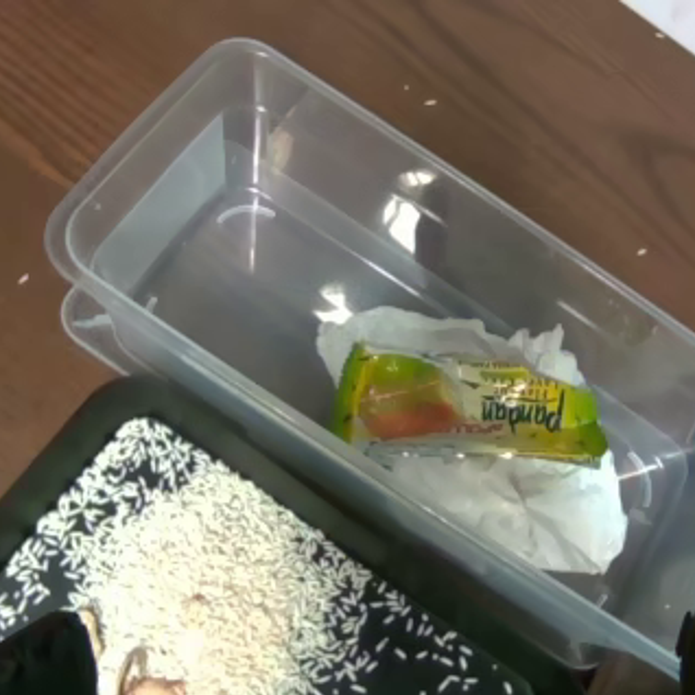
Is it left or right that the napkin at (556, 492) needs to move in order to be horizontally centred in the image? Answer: left
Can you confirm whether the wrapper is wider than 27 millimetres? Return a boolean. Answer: true
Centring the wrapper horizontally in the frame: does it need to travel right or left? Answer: left
